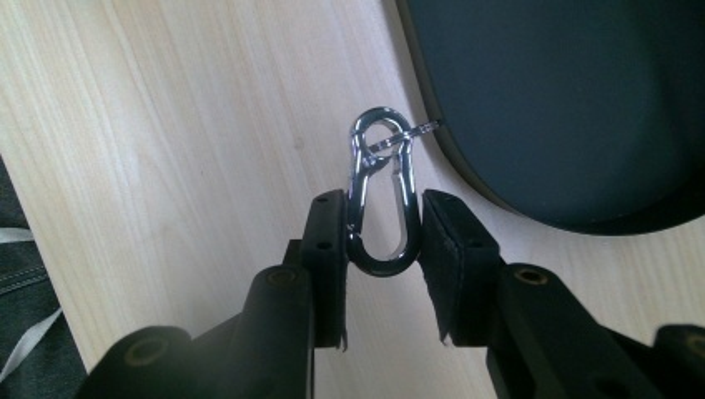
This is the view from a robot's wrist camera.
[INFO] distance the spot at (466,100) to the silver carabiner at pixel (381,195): 62 millimeters
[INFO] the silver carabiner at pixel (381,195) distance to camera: 183 millimeters
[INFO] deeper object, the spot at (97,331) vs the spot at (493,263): the spot at (97,331)
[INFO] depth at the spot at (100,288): 190 millimeters
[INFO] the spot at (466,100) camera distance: 177 millimeters
